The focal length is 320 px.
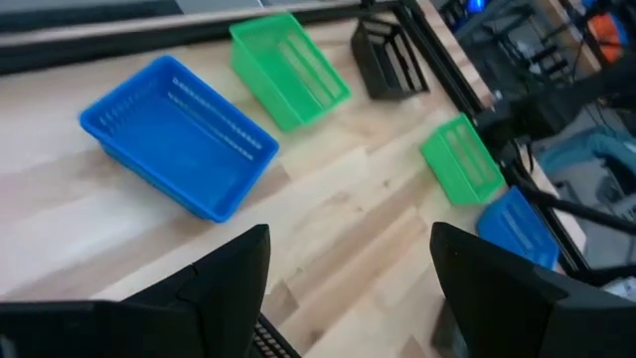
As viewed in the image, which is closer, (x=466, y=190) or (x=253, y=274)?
(x=253, y=274)

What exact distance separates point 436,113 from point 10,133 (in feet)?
2.194

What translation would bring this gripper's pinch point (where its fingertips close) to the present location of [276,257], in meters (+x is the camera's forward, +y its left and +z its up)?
(0.278, 0.063, -0.071)

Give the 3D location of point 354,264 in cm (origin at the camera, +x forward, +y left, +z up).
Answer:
(44.1, -4.5, -11.2)

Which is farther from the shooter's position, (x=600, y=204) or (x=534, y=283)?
(x=600, y=204)

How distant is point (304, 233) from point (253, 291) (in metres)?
0.333

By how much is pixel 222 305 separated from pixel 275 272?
0.323m

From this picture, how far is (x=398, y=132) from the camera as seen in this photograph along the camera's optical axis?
594 millimetres

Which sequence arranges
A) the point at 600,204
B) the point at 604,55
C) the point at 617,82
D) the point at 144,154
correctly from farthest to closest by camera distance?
the point at 600,204 → the point at 604,55 → the point at 617,82 → the point at 144,154

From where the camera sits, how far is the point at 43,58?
32.1 cm

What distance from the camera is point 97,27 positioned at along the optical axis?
0.367 meters

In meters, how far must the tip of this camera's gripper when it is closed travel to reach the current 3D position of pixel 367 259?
0.360

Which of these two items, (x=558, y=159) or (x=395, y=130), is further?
(x=558, y=159)

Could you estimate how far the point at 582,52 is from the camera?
5.457ft

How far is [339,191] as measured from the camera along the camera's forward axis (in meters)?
0.473

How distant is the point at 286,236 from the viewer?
404 millimetres

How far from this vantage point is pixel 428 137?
1.921ft

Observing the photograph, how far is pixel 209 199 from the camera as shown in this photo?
0.368 meters

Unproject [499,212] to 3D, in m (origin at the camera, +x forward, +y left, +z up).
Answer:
(0.597, -0.333, -0.056)

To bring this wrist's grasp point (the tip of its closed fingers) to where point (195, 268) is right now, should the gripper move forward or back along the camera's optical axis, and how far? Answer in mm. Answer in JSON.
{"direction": "back", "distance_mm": 37}

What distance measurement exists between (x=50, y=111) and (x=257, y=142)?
20.7 cm

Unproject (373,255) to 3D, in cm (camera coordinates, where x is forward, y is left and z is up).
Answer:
(46.4, -7.5, -10.5)

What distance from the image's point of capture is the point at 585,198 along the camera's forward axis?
276.9cm

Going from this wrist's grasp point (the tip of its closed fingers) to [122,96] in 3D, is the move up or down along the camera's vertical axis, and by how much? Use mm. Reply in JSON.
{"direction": "up", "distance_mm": 101}

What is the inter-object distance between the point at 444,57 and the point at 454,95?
4.20 inches

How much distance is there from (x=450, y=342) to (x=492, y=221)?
0.251m

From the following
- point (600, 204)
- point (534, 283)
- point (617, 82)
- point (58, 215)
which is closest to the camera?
point (534, 283)
